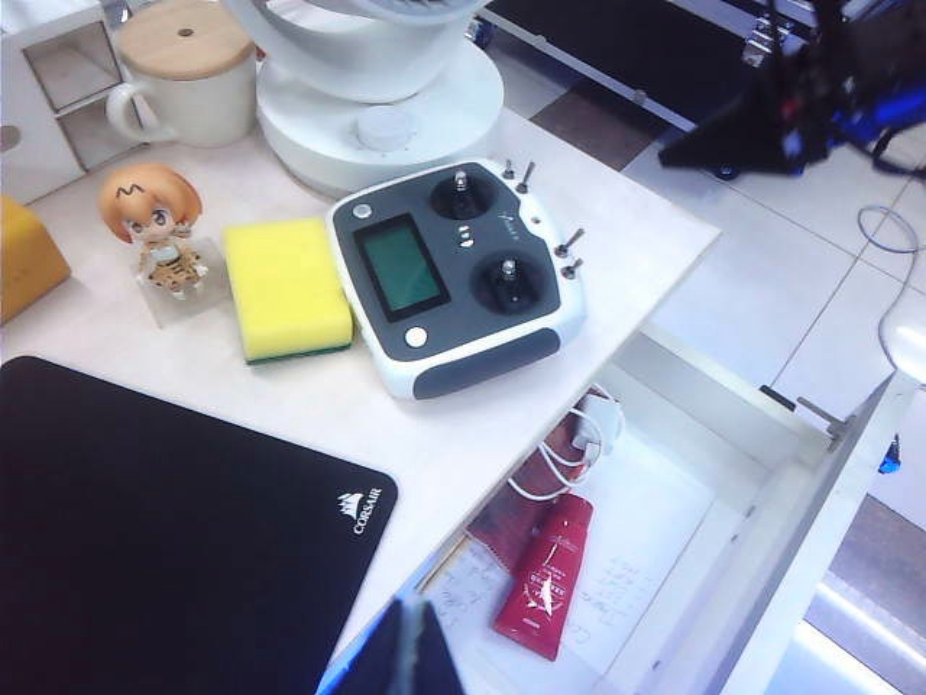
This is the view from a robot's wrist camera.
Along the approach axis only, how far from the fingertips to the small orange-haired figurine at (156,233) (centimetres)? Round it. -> The small orange-haired figurine at (156,233): 33 cm.
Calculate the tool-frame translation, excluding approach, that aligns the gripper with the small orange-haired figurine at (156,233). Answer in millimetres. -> The gripper should go 194 mm left and 58 mm down.
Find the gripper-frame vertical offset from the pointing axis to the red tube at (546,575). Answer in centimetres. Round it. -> The gripper's vertical error to the red tube at (546,575), expressed in its own frame, is 33 cm down.
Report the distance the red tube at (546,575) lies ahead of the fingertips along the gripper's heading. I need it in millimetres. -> The red tube at (546,575): 303 mm.
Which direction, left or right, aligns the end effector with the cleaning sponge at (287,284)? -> For the cleaning sponge at (287,284), it's left.
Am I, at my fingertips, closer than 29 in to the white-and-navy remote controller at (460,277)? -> Yes
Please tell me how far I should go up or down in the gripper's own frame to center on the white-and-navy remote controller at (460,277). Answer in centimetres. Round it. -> The gripper should go 9 cm down.
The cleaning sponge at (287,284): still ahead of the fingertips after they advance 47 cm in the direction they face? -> No
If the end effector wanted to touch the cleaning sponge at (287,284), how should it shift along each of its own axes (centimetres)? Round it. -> The fingertips will meet the cleaning sponge at (287,284) after a gripper-frame move of 12 cm left, 10 cm down and 34 cm forward.
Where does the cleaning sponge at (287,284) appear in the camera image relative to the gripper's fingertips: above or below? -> In the camera image, the cleaning sponge at (287,284) is above the gripper's fingertips.
